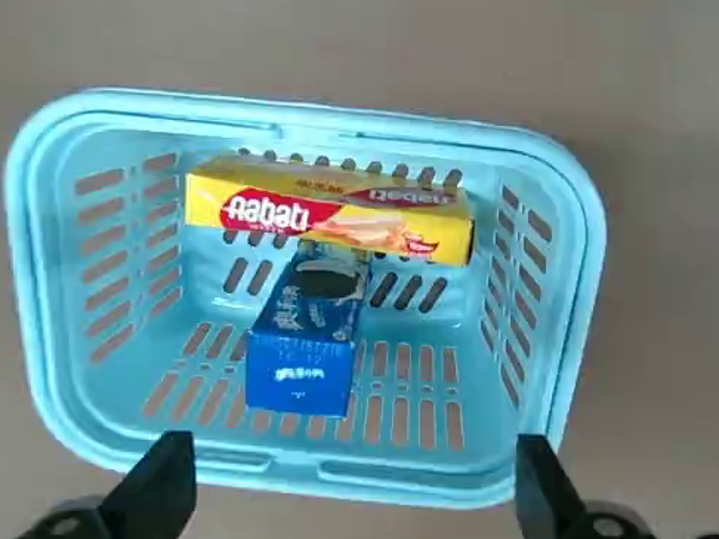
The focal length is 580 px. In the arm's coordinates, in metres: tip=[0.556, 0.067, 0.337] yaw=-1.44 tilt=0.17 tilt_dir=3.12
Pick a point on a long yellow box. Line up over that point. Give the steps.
Long yellow box: at (358, 209)
Where the gripper would land: (391, 227)
Gap right in the image ≈ -0.023 m
Gap up in the image ≈ 0.012 m
Image right, in the arm's axes = (cos(yaw), sin(yaw)) = (cos(-1.44), sin(-1.44)) = (0.130, -0.991)
Image up, in the arm's axes = (-sin(yaw), cos(yaw)) = (0.991, 0.130)
Move = gap right * image right + gap up * image up = -0.023 * (0.130, -0.991) + 0.012 * (0.991, 0.130) = (0.009, 0.024) m
New position = tip + move = (0.556, 0.067) + (0.009, 0.024) = (0.565, 0.091) m
Distance to move = sqrt(0.009^2 + 0.024^2) = 0.026 m
Lined up to begin with (within 0.02 m)? 0.026 >= 0.02, so no
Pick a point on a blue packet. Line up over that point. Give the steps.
Blue packet: at (302, 342)
Where the gripper would land: (391, 227)
Gap right in the image ≈ -0.049 m
Gap up in the image ≈ -0.049 m
Image right, in the arm's axes = (cos(yaw), sin(yaw)) = (cos(-1.44), sin(-1.44)) = (0.130, -0.991)
Image up, in the arm's axes = (-sin(yaw), cos(yaw)) = (0.991, 0.130)
Move = gap right * image right + gap up * image up = -0.049 * (0.130, -0.991) + (-0.049) * (0.991, 0.130) = (-0.055, 0.042) m
New position = tip + move = (0.556, 0.067) + (-0.055, 0.042) = (0.501, 0.109) m
Distance to move = sqrt((-0.055)^2 + 0.042^2) = 0.069 m
Lined up to begin with (within 0.02 m)? 0.069 >= 0.02, so no
